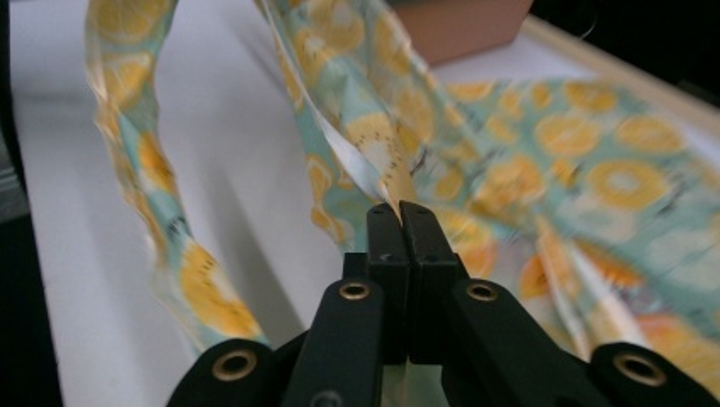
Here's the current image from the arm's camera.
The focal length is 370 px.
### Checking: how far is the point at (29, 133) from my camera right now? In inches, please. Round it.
Approximately 11 inches

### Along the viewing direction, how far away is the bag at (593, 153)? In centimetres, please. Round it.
Approximately 29 centimetres

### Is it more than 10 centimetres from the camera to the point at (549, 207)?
Yes

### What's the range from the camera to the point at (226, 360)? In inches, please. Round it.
Approximately 2 inches

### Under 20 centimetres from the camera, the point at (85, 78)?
No

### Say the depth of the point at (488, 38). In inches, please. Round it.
Approximately 15 inches

